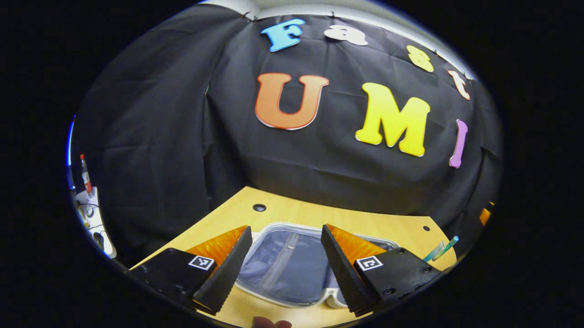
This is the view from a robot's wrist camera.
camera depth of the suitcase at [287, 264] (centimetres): 23.4
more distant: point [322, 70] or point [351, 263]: point [322, 70]
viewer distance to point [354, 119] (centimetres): 47.1
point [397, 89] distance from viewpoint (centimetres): 38.7
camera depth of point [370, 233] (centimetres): 41.3
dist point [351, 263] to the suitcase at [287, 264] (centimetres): 23.6
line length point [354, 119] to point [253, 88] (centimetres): 43.2
